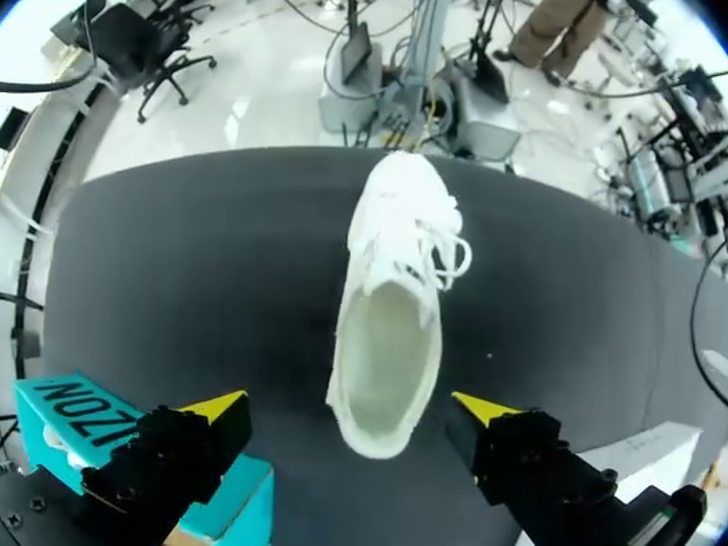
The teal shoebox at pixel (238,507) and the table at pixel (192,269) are 11 inches apart.
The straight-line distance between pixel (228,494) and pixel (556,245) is 19 inches.
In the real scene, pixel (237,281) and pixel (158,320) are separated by 5 inches, point to point.
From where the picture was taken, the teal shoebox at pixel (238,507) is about 7 inches away.
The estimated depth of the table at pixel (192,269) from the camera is 12 inches.
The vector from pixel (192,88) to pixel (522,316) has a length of 85 inches.
